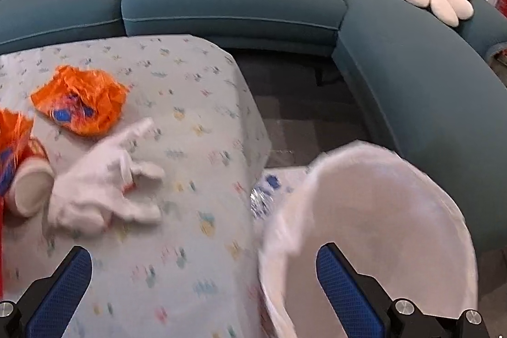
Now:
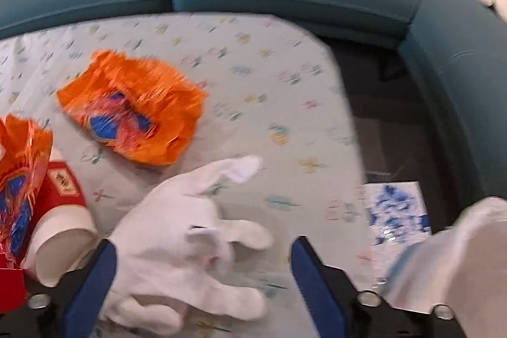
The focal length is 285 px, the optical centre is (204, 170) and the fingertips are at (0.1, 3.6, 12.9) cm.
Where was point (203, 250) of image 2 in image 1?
[117, 176]
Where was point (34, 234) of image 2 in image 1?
[14, 178]
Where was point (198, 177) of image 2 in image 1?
[118, 136]
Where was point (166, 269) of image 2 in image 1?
[95, 187]
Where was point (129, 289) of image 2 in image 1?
[72, 200]
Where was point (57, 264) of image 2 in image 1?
[29, 197]
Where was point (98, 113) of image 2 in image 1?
[59, 108]
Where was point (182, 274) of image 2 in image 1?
[104, 191]
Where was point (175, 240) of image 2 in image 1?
[101, 169]
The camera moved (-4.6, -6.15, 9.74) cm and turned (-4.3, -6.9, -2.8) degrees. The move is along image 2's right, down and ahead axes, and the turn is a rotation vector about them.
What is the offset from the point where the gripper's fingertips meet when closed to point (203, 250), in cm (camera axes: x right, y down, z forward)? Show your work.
Same point in image 1: (117, 176)
Lens distortion: small
With the camera's turn undone = (117, 176) rotated by (4.3, 6.9, 2.8) degrees = (154, 151)
Parallax in y = 151 - 250 = -99 px
Pixels from centre = 151 - 170 = -19 px
Depth = (focal length · move down - pixels from centre · move ahead) / parallax = (285 · (-6.15) - (-19) · 9.74) / (-99) = (-1752.75 - (-185.06)) / (-99) = -1567.69 / (-99) = 15.8 cm
Right of the camera ≈ -0.1 cm
Down from the camera ≈ 4.6 cm
Offset = (right, down, depth) - fingertips = (-0.1, 4.6, 15.8) - (0.1, 3.6, 12.9) = (-0.2, 1.0, 2.9) cm
Would closing now pinch that exact spot? no
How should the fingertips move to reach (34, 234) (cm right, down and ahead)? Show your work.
Same point in image 1: (14, 178)
Lens distortion: too large to triangulate
Estimated depth ≈ 13.9 cm
Right of the camera ≈ -9.8 cm
Down from the camera ≈ 3.7 cm
Offset = (right, down, depth) - fingertips = (-9.8, 3.7, 13.9) - (0.1, 3.6, 12.9) = (-9.9, 0.1, 1.0) cm
Would closing now pinch that exact spot? no
